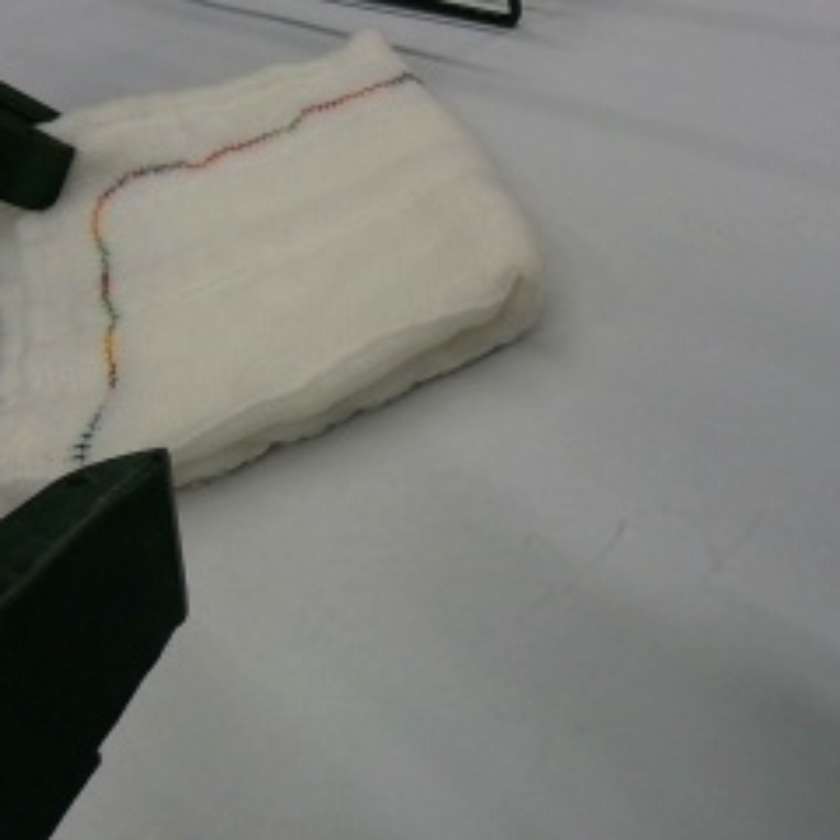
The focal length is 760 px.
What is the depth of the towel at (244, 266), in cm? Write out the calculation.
Actual size ≈ 13.7 cm
Edge pixels: (0, 333), (510, 195)
Size in pixels = √((510 − 0)² + (333 − 195)²) = 528 px
Depth = focal length × actual size / size in pixels = 760 × 13.7 / 528 = 19.7 cm
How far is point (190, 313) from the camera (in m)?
0.181
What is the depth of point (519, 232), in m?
0.176
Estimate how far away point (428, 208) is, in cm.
18.8
